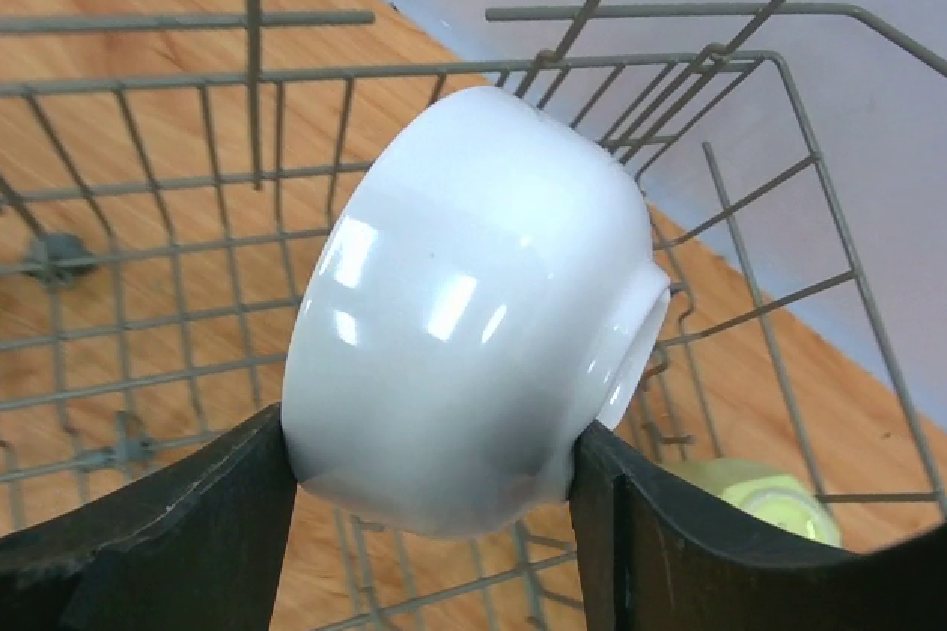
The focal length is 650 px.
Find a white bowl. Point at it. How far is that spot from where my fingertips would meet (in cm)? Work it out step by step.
Where the fingertips would meet: at (431, 425), depth ~ 14.9 cm
White bowl: at (484, 309), depth ~ 11.2 cm
Ahead = object depth - fingertip depth = 11.2 - 14.9 = -3.7 cm
Right of the fingertips ~ 1.1 cm
Down from the fingertips ~ -2.4 cm
Distance = sqrt(ahead**2 + right**2 + down**2) = sqrt((-3.7)**2 + 1.1**2 + (-2.4)**2) = 4.5 cm
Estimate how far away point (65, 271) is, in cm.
33.8
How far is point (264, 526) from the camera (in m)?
0.122
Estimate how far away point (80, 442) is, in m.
0.343
